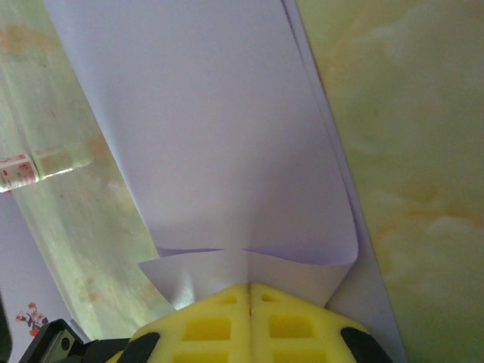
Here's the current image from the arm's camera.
Q1. You're trying to reach the bottle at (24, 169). Move left or right?
A1. Left

Q2. Give me the range from the camera to the bottle. Answer in mm. A rough figure will do.
A2. 272 mm

